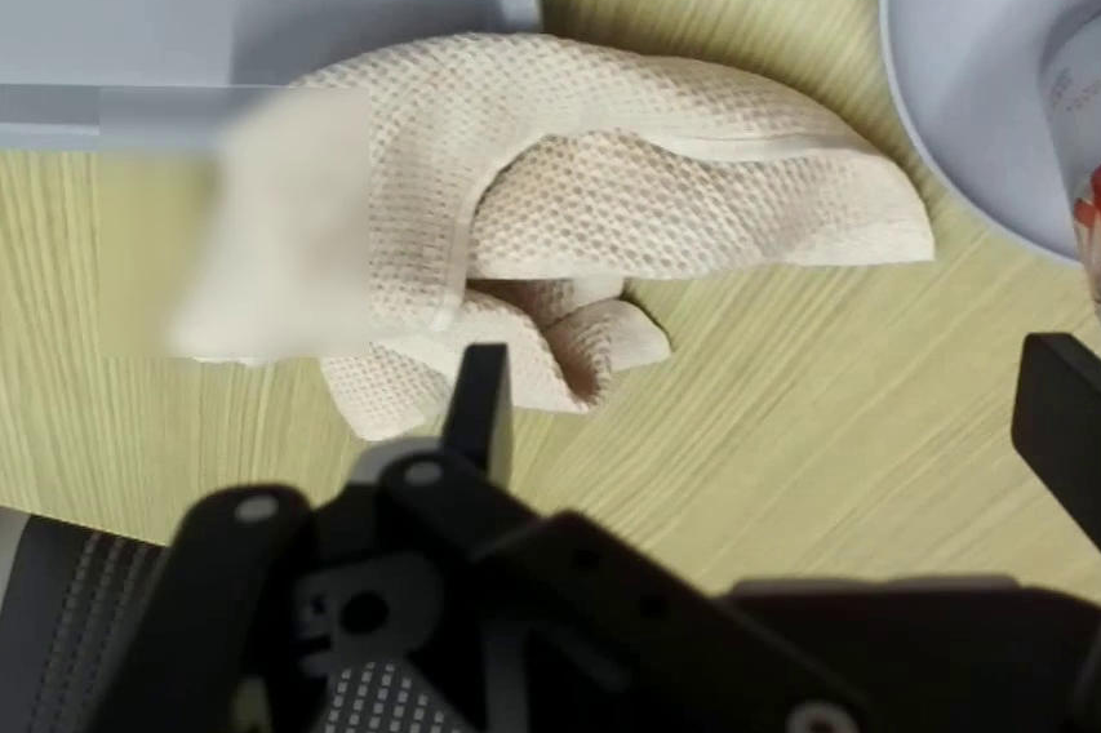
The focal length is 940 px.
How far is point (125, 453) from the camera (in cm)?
56.4
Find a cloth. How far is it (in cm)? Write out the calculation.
Position in the image: (586, 165)
Opposite edges: (200, 265), (902, 173)
Size in the image = sqrt((902 - 200)**2 + (265 - 173)**2) = 708 px
True size ~ 24.5 cm
Depth = focal length * true size / size in the image = 940 * 24.5 / 708 = 32.5 cm
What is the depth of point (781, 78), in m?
0.317
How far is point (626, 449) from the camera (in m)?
0.491
